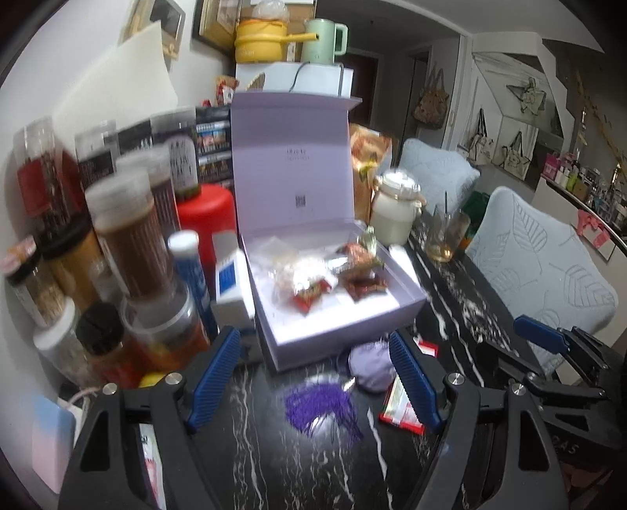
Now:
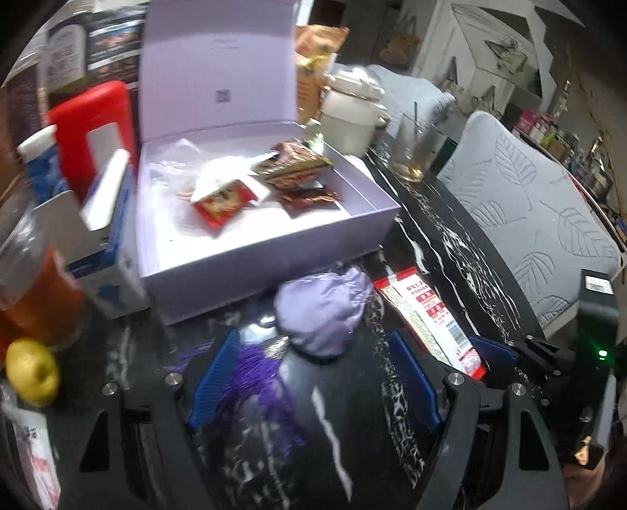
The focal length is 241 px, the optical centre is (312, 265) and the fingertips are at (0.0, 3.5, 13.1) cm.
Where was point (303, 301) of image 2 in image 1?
[364, 359]
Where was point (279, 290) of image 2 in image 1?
[350, 353]
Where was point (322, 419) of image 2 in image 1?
[372, 427]
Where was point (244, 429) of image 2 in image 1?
[326, 432]
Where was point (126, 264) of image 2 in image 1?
[253, 332]
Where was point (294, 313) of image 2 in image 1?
[359, 366]
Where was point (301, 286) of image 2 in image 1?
[363, 351]
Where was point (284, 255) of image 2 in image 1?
[355, 332]
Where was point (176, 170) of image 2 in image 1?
[271, 261]
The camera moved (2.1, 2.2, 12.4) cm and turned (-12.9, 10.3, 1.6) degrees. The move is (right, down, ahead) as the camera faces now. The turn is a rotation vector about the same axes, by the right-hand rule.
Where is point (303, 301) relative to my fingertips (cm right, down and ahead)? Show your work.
Match in image 1: (364, 359)
Lens distortion: too large to triangulate
Depth ≈ 16.4 cm
Right of the camera = (x − centre x) × depth ÷ focal length = (303 − 312) × 16.4 ÷ 241 = -0.6 cm
Down from the camera = (y − centre y) × depth ÷ focal length = (301 − 265) × 16.4 ÷ 241 = 2.4 cm
Offset = (right, down, depth) − fingertips = (-0.6, 2.4, 16.4) − (0.0, 3.5, 13.1) = (-0.6, -1.1, 3.3) cm
Would closing now pinch that exact spot? no
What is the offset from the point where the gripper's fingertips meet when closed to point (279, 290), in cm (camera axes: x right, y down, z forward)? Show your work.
Match in image 1: (350, 353)
Lens distortion: too large to triangulate
Depth ≈ 17.3 cm
Right of the camera = (x − centre x) × depth ÷ focal length = (279 − 312) × 17.3 ÷ 241 = -2.4 cm
Down from the camera = (y − centre y) × depth ÷ focal length = (290 − 265) × 17.3 ÷ 241 = 1.8 cm
Offset = (right, down, depth) − fingertips = (-2.4, 1.8, 17.3) − (0.0, 3.5, 13.1) = (-2.4, -1.7, 4.2) cm
Would closing now pinch that exact spot? no
